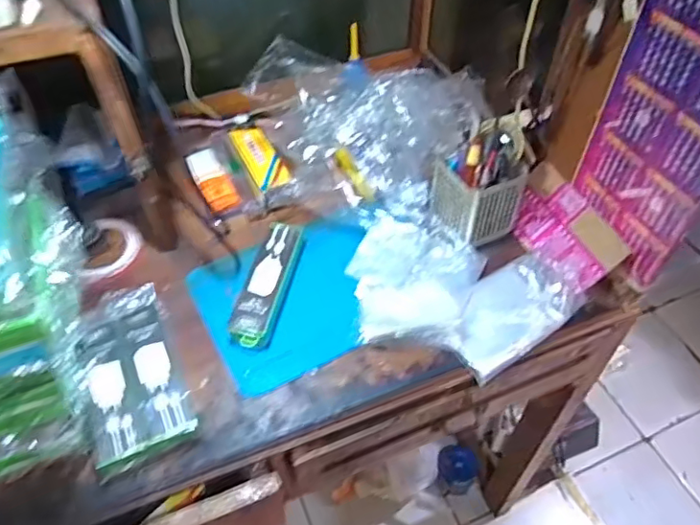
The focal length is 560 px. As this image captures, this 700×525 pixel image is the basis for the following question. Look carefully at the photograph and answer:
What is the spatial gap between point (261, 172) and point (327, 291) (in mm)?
190

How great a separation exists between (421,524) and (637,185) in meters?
0.900

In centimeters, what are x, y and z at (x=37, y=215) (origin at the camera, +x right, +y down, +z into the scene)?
(-26.5, -4.0, 47.7)

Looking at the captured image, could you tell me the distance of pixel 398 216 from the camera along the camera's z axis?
696 millimetres

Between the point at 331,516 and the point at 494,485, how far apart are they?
0.358m

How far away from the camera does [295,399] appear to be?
1.904ft

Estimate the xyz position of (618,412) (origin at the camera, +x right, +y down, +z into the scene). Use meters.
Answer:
(0.675, 0.377, 1.410)

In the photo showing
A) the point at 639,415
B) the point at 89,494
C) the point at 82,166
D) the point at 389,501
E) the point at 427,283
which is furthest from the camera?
the point at 639,415

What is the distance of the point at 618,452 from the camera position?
4.381 ft

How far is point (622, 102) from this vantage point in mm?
565

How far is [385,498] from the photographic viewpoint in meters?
1.197

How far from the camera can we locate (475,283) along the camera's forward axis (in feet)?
2.123

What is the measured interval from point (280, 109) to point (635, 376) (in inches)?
46.54

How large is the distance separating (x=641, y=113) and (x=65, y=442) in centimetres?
63.2

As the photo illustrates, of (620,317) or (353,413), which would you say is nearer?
(353,413)

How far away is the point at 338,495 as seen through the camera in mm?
1233

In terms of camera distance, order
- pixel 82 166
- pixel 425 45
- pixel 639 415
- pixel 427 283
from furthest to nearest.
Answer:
pixel 639 415 → pixel 425 45 → pixel 82 166 → pixel 427 283

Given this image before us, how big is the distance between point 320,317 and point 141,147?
0.872 feet

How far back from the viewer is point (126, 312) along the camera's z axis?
2.024 feet

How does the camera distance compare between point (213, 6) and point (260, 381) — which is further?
point (213, 6)

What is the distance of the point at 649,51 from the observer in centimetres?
51.7

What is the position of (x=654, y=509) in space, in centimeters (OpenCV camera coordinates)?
(68.7, 55.7, 126.7)

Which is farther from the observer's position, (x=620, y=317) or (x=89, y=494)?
(x=620, y=317)
